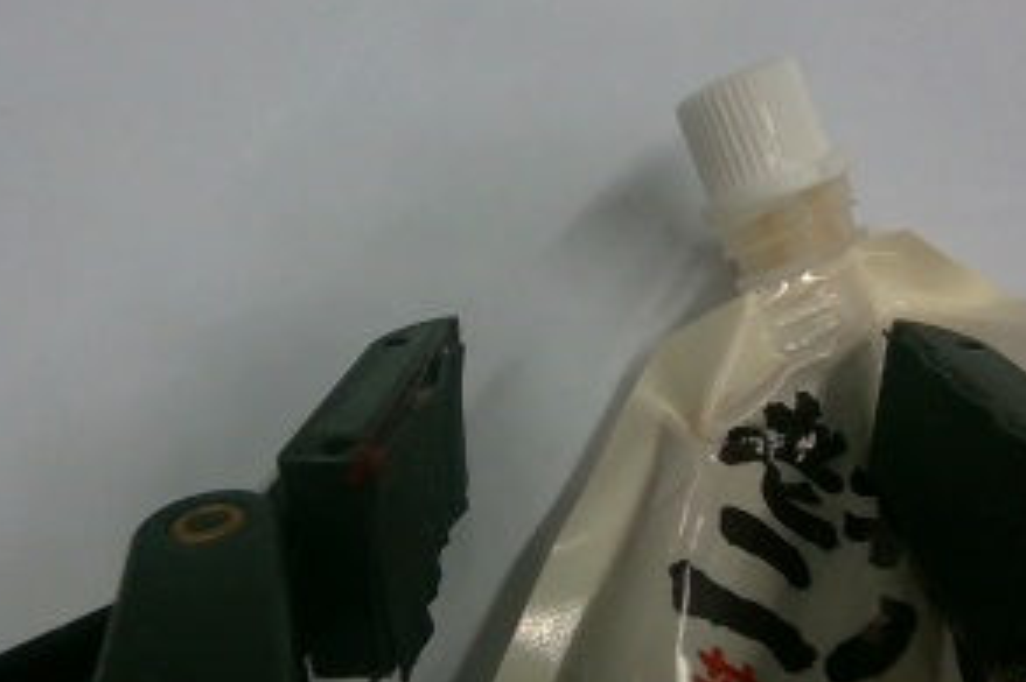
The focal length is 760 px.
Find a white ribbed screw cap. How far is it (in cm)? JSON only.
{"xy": [765, 155], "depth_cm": 10.1}
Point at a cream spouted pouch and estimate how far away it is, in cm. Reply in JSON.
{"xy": [730, 645], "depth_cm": 8.3}
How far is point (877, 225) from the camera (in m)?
0.13
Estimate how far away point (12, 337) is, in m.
0.11
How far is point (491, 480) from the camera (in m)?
0.11
